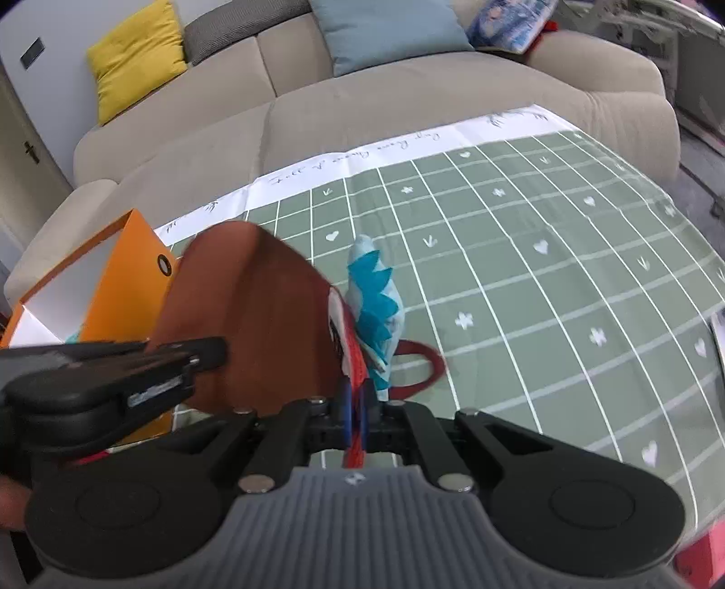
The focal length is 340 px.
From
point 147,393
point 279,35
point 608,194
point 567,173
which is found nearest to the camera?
point 147,393

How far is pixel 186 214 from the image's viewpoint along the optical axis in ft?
1.727

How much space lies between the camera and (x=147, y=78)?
82.8 centimetres

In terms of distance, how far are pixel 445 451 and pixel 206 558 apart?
2.19 inches

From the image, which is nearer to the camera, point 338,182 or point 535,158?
point 535,158

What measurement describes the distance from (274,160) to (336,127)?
0.409ft

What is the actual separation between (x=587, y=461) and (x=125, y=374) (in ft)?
0.456

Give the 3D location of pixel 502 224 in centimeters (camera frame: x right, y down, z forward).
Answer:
(13.5, -7.5, 29.1)

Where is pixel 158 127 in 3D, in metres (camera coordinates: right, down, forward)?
(-0.714, -0.641, 0.943)

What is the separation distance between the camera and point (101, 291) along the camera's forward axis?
8.46 inches

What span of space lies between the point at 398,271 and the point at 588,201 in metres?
0.218

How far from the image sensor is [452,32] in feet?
2.416

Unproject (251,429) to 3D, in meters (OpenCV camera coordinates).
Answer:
(-0.030, 0.034, 0.087)

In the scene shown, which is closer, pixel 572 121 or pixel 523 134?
pixel 523 134

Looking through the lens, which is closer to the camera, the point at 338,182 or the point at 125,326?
the point at 125,326

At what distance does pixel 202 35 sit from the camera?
0.807 m

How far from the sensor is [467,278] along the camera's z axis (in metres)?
0.264

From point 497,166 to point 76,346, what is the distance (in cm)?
42.5

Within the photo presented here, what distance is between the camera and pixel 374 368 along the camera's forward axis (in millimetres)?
152

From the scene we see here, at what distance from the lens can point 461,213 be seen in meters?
0.316

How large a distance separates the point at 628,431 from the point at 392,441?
17.5 cm

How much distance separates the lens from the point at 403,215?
336 millimetres

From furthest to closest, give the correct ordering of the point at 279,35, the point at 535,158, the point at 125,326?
the point at 279,35
the point at 535,158
the point at 125,326
